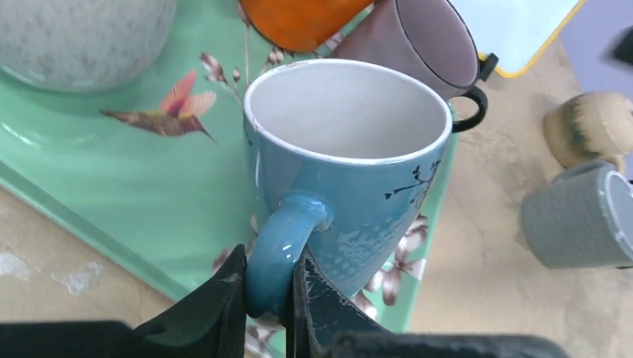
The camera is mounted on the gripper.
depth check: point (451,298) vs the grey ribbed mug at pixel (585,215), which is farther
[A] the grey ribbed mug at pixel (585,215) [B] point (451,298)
[A] the grey ribbed mug at pixel (585,215)
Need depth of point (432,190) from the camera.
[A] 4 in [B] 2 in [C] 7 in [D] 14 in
[D] 14 in
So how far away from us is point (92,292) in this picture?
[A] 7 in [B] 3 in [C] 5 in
[A] 7 in
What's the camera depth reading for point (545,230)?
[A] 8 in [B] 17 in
[B] 17 in
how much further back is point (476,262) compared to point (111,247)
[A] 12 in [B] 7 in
[B] 7 in
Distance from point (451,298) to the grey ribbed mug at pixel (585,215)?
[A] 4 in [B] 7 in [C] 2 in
[B] 7 in
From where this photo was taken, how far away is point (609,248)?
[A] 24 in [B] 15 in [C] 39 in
[B] 15 in
